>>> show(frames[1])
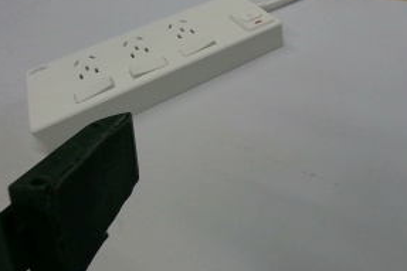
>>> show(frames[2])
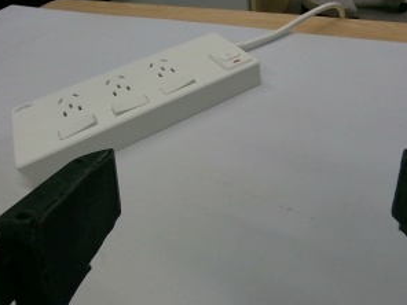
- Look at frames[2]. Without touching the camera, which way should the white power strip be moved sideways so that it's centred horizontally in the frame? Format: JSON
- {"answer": "right"}
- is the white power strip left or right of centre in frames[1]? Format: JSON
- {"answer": "left"}
